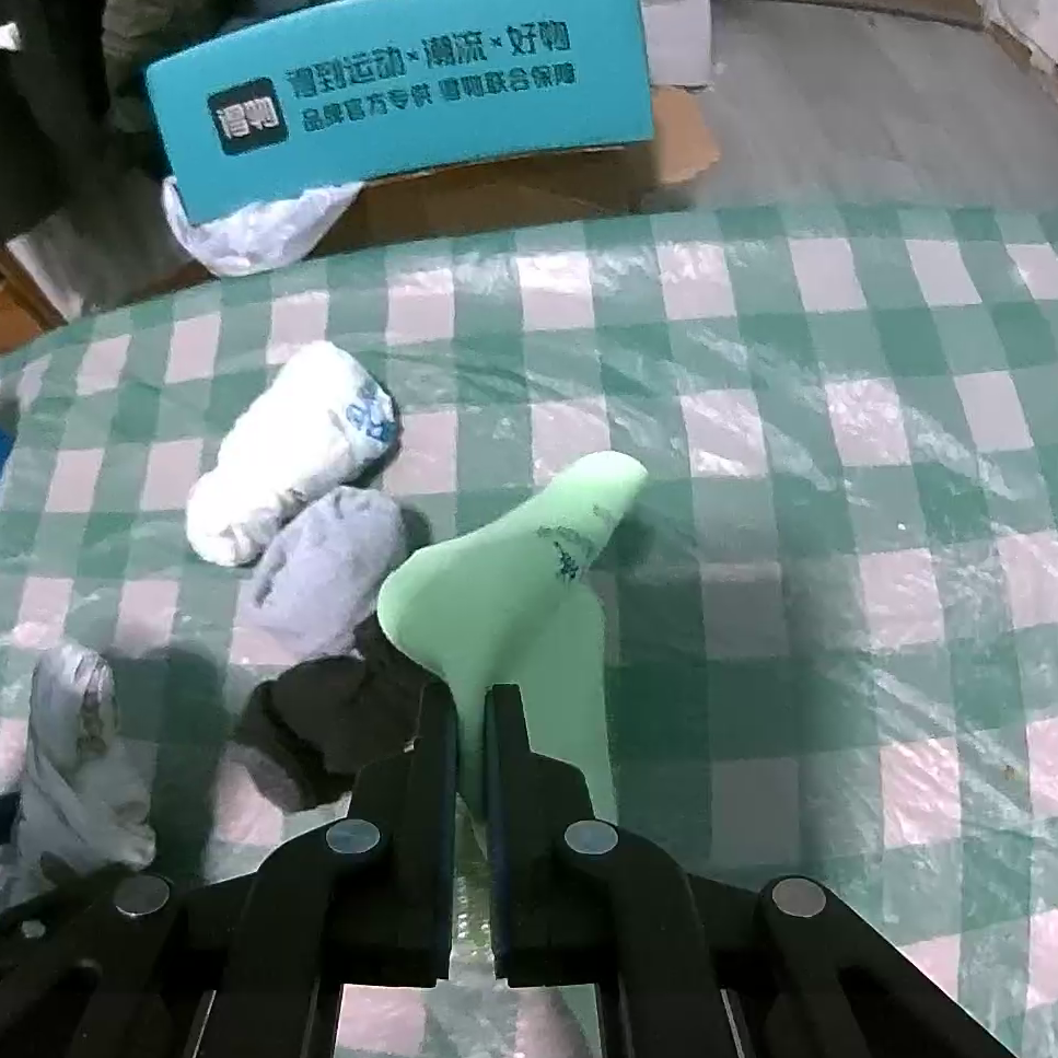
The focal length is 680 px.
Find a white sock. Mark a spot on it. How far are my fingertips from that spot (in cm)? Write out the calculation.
Where the fingertips would meet: pixel (470, 723), depth ≈ 12.9 cm
White sock: pixel (318, 423), depth ≈ 23.9 cm
Forward = object depth − fingertip depth = 23.9 − 12.9 = 11.0 cm
Right of the fingertips ≈ -5.4 cm
Down from the fingertips ≈ -7.8 cm
Total distance = √(forward² + right² + down²) = √(11.0² + (-5.4)² + (-7.8)²) = 14.5 cm
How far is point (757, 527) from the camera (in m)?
0.23
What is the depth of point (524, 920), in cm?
6.9
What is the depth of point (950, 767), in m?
0.17
